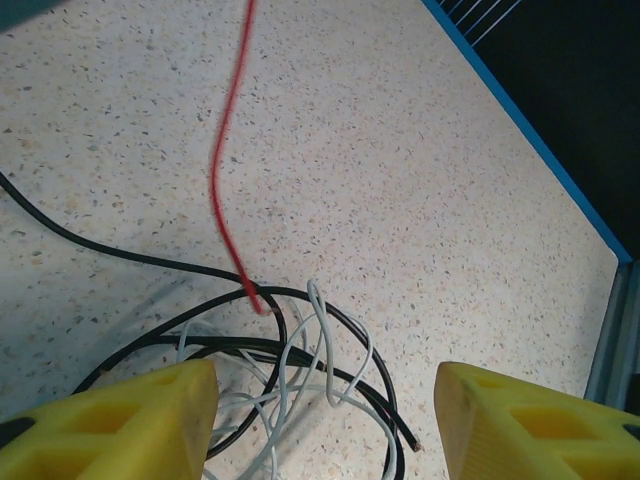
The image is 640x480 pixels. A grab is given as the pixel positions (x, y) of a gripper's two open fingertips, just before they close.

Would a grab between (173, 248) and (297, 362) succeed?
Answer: Yes

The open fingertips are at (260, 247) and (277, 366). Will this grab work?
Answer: Yes

